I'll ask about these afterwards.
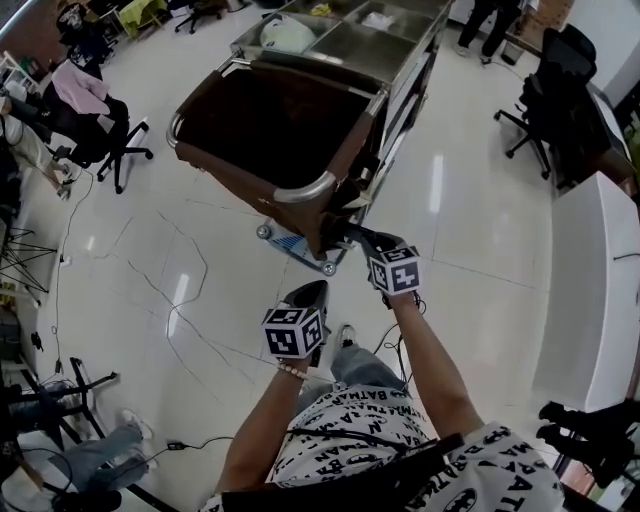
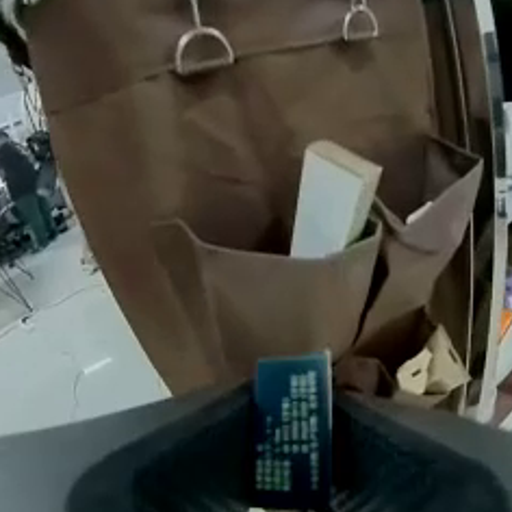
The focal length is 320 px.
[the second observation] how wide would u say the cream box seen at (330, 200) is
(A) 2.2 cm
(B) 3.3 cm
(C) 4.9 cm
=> (B) 3.3 cm
